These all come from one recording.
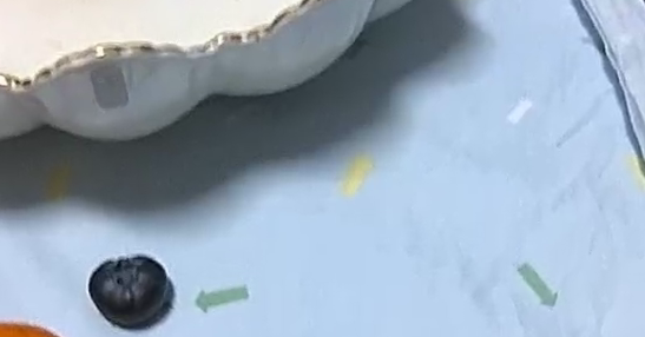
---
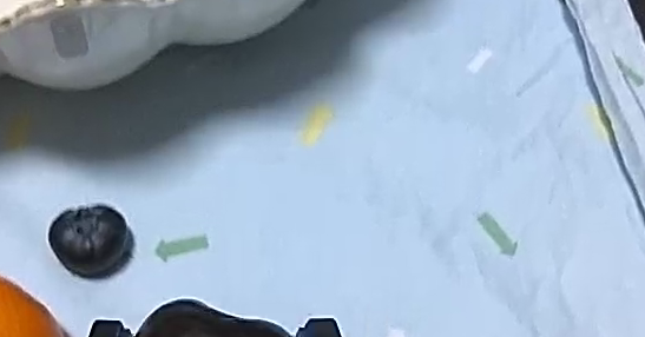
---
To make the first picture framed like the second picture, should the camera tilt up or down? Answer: Down
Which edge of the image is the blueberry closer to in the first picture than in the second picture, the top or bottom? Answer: Bottom
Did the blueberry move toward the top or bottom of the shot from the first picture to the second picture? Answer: Top
